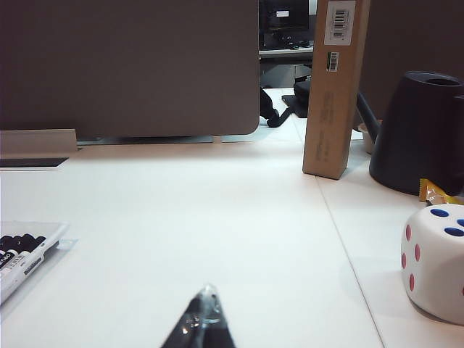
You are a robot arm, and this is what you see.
Operator: Say whether the arm needs to shift left or right to align with the large die.
Robot: right
